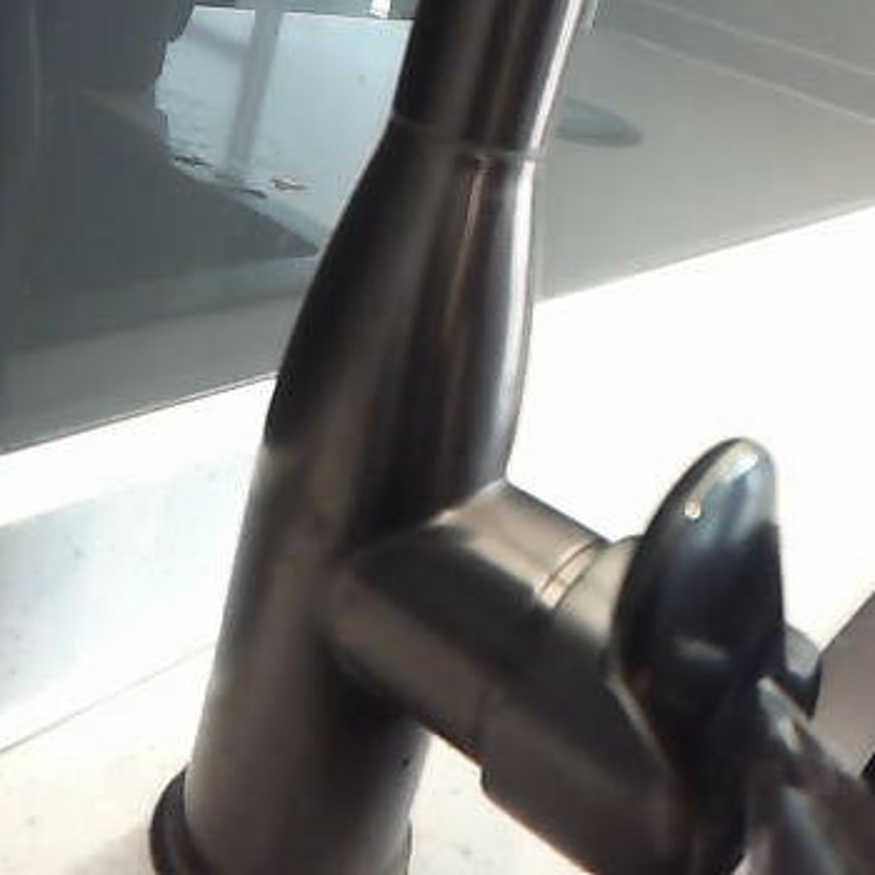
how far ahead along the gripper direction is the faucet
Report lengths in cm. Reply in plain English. 5.6 centimetres or so.
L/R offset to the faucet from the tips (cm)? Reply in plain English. My estimate is 0.5 centimetres right.
